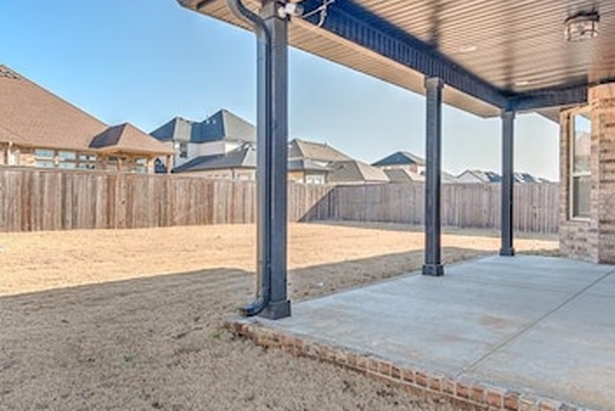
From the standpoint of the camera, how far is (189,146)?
98.6ft

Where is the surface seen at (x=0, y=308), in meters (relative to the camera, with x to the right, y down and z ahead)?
(-3.01, 1.00, 4.66)

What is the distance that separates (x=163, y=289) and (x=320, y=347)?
303cm

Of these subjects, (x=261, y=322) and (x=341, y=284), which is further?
(x=341, y=284)

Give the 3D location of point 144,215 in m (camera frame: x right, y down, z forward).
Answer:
(-4.69, 0.28, 13.38)

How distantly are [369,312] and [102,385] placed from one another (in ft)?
7.18

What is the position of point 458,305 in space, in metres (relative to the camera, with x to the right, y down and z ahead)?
(1.43, 0.93, 4.28)

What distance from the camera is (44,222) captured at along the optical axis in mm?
11536

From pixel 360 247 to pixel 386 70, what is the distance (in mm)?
5198

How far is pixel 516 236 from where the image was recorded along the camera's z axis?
40.2 feet

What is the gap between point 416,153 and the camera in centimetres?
4408

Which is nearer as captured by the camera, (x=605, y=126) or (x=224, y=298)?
(x=224, y=298)

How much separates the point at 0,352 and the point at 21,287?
2.52 metres

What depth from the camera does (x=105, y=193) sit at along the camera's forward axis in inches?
495

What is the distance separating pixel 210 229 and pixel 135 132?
6165 millimetres

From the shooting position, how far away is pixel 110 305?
485 centimetres

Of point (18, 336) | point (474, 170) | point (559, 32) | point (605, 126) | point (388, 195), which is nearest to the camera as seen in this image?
point (18, 336)

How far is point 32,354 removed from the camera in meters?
3.39

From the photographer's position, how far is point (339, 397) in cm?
263

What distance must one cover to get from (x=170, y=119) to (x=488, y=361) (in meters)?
30.3

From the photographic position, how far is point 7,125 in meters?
15.2

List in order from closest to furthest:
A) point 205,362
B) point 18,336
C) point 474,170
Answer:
point 205,362
point 18,336
point 474,170

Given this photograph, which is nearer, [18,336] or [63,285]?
[18,336]
